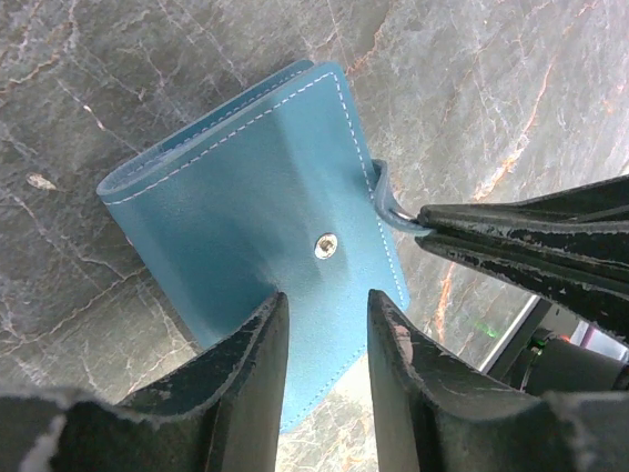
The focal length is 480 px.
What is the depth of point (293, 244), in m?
0.145
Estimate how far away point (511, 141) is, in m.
0.273
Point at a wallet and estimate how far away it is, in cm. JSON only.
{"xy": [239, 203], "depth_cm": 12.9}
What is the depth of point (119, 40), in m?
0.116
